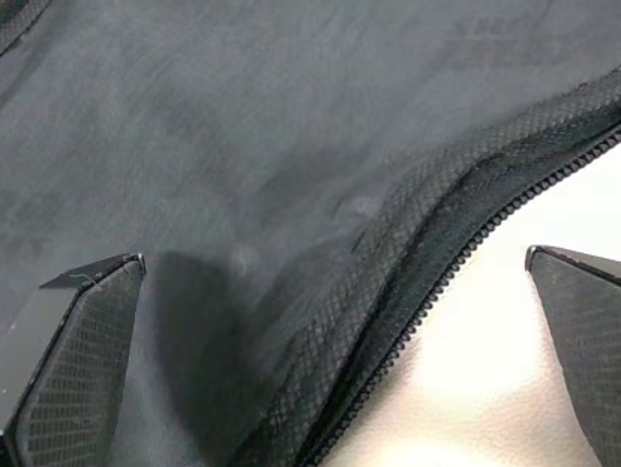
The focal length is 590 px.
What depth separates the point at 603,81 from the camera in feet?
0.37

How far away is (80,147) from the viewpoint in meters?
0.12

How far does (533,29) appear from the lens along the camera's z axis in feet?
0.39

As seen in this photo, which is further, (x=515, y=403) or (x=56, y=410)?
(x=515, y=403)

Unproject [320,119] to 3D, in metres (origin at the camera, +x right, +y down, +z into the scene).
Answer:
(0.002, -0.023, 0.117)

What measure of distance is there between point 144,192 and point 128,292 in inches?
1.32

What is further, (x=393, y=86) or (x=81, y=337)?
(x=393, y=86)

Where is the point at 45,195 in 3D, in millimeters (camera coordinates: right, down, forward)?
(-55, -8, 119)

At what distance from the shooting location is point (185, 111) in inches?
4.78

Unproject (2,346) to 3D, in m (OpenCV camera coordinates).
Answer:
(-0.035, 0.013, 0.066)

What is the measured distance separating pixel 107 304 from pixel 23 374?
0.02 meters

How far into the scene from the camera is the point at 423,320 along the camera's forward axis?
0.10m

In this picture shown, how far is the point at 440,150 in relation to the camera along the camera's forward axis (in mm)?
111

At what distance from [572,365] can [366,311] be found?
0.103ft

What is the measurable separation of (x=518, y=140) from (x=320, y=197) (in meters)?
0.04

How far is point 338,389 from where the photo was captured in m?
0.10

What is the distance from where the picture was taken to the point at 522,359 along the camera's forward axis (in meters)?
0.10

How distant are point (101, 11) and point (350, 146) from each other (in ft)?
0.23

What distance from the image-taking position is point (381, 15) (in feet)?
0.41

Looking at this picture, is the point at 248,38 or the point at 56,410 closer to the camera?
the point at 56,410

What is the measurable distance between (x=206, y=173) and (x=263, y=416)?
0.05 m
